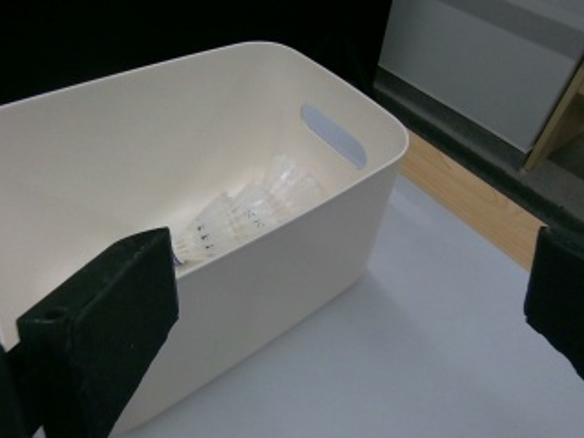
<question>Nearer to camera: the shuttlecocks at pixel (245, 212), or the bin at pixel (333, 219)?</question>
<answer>The bin</answer>
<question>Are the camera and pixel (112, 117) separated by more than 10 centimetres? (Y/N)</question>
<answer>Y</answer>
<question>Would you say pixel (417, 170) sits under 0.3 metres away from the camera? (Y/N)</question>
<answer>N</answer>
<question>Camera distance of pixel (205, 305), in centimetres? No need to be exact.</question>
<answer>21 centimetres</answer>
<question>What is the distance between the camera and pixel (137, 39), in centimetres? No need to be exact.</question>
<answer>103 centimetres</answer>
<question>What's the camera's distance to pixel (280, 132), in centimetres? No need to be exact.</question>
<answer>38 centimetres</answer>
